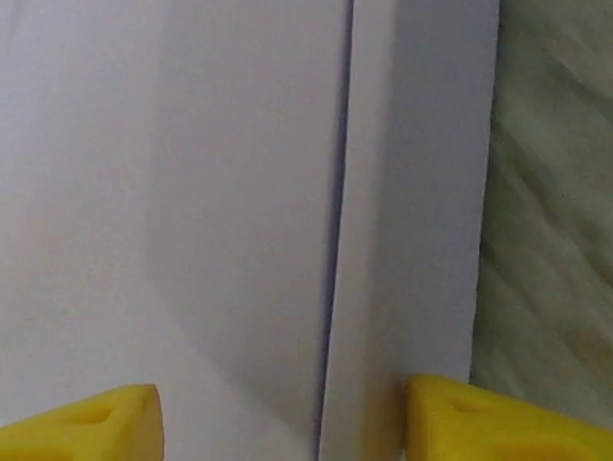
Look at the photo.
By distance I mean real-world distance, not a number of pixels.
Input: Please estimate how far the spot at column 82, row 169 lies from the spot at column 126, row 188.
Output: It's about 2.0 centimetres.
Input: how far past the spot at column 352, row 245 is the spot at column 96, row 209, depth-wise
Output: By about 4.7 centimetres.
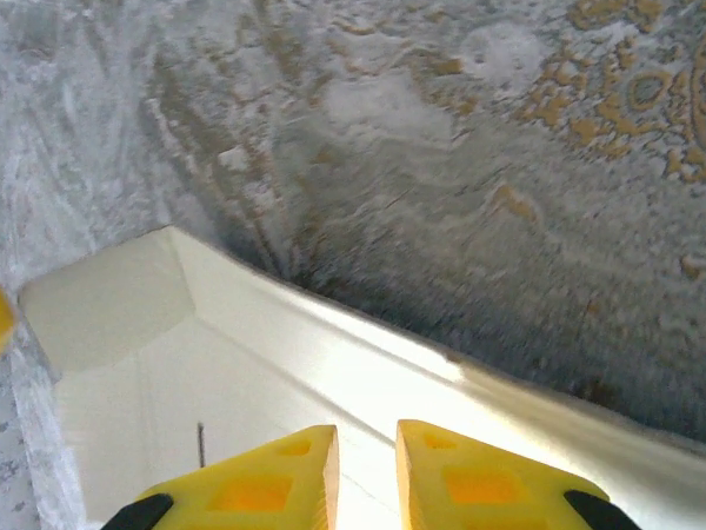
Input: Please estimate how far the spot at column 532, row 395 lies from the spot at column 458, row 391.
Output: It's about 1.6 centimetres.
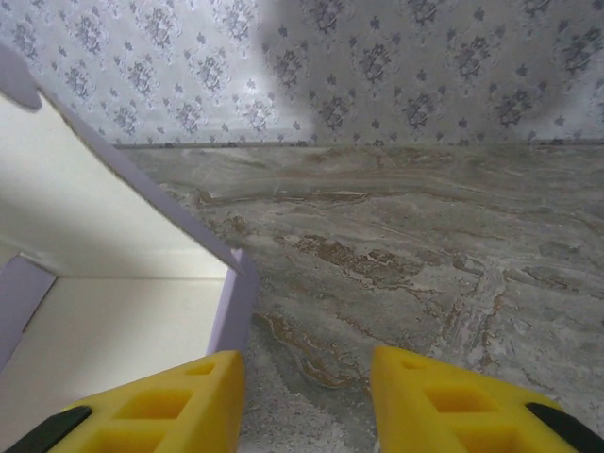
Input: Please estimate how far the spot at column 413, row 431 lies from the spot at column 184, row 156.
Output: It's about 54.6 centimetres.
